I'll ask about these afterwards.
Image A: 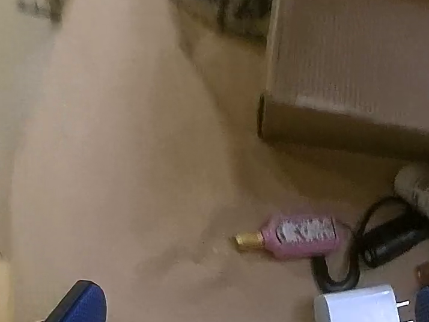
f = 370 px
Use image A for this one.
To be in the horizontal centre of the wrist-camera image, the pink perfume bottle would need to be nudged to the left.
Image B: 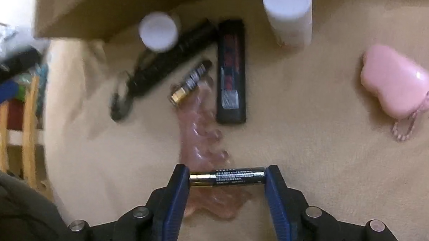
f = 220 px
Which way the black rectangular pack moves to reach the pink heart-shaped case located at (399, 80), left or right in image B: right.
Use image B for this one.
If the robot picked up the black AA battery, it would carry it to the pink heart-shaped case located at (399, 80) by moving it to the right in the frame.
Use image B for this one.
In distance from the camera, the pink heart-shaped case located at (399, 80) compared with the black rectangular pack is closer.
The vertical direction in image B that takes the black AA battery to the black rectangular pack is up.
